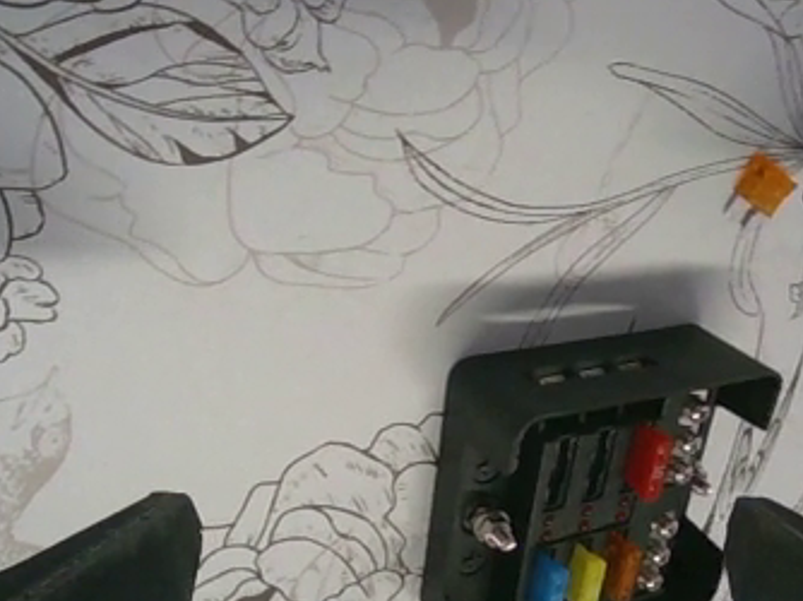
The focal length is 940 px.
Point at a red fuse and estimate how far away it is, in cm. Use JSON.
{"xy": [650, 443], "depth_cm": 24.5}
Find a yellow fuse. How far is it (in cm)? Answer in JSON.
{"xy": [587, 566], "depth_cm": 25.5}
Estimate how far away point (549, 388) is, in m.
0.229
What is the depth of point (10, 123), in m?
0.163
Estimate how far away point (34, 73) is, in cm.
16.1
